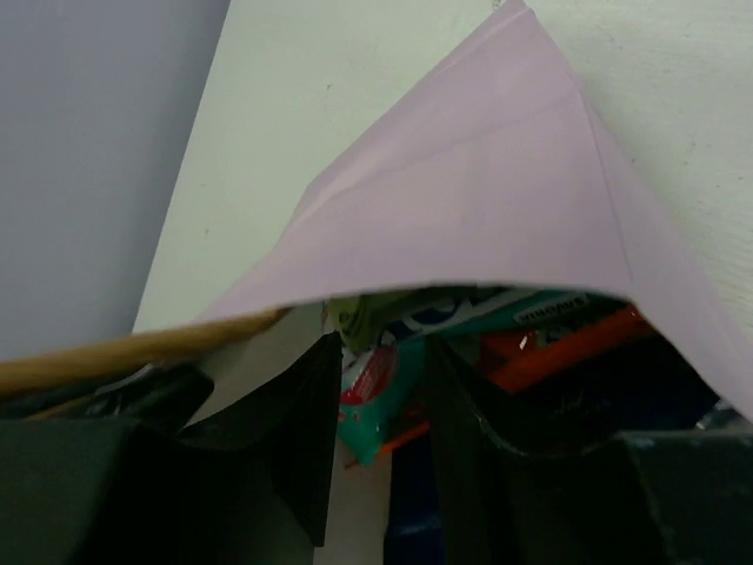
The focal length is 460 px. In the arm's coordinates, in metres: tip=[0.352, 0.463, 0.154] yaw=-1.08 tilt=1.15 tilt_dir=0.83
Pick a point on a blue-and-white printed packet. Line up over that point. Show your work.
Blue-and-white printed packet: at (434, 311)
Where the gripper would land: (414, 347)
Error right in the picture ≈ 0.010 m
Error up in the picture ≈ 0.013 m
Picture right, in the arm's axes = (cos(yaw), sin(yaw)) = (cos(-1.08), sin(-1.08)) = (0.471, -0.882)
Picture up, in the arm's axes = (-sin(yaw), cos(yaw)) = (0.882, 0.471)
Move = error right · picture right + error up · picture up = 0.010 · (0.471, -0.882) + 0.013 · (0.882, 0.471) = (0.016, -0.003) m
New position = tip + move = (0.352, 0.463) + (0.016, -0.003) = (0.368, 0.460) m
Length of the move = √(0.016² + (-0.003)²) = 0.016 m
Lined up to begin with (within 0.02 m)? 0.016 < 0.02, so yes
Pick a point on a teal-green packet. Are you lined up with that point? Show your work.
Teal-green packet: at (382, 406)
Where the gripper would land: (414, 347)
Error right in the picture ≈ -0.016 m
Error up in the picture ≈ -0.021 m
Picture right, in the arm's axes = (cos(yaw), sin(yaw)) = (cos(-1.08), sin(-1.08)) = (0.471, -0.882)
Picture up, in the arm's axes = (-sin(yaw), cos(yaw)) = (0.882, 0.471)
Move = error right · picture right + error up · picture up = -0.016 · (0.471, -0.882) + (-0.021) · (0.882, 0.471) = (-0.026, 0.004) m
New position = tip + move = (0.352, 0.463) + (-0.026, 0.004) = (0.326, 0.467) m
Length of the move = √((-0.026)² + 0.004²) = 0.026 m
Lined up (within 0.02 m)? 0.026 ≥ 0.02, so no
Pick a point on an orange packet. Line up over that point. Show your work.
Orange packet: at (566, 340)
Where the gripper would land: (414, 347)
Error right in the picture ≈ 0.051 m
Error up in the picture ≈ 0.001 m
Picture right, in the arm's axes = (cos(yaw), sin(yaw)) = (cos(-1.08), sin(-1.08)) = (0.471, -0.882)
Picture up, in the arm's axes = (-sin(yaw), cos(yaw)) = (0.882, 0.471)
Move = error right · picture right + error up · picture up = 0.051 · (0.471, -0.882) + 0.001 · (0.882, 0.471) = (0.025, -0.045) m
New position = tip + move = (0.352, 0.463) + (0.025, -0.045) = (0.377, 0.418) m
Length of the move = √(0.025² + (-0.045)²) = 0.051 m
Lined up to begin with (within 0.02 m)? 0.051 ≥ 0.02, so no
